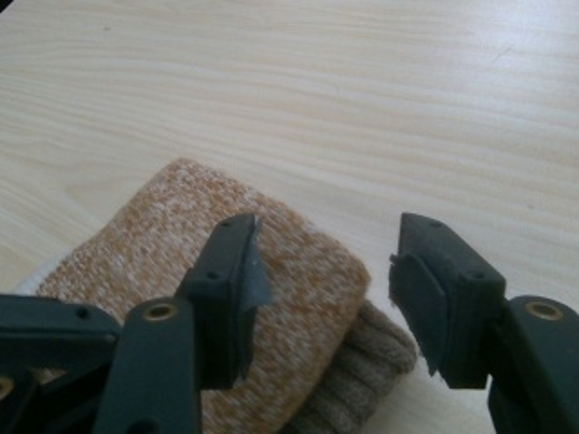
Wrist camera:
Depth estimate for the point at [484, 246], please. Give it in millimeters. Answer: 176mm
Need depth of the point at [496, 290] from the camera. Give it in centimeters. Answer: 7.0cm
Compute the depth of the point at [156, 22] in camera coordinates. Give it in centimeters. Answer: 34.0cm
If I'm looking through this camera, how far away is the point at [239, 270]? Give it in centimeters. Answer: 7.6cm
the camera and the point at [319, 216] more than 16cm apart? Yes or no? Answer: yes
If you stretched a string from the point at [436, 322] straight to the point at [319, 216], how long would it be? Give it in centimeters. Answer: 13.2cm
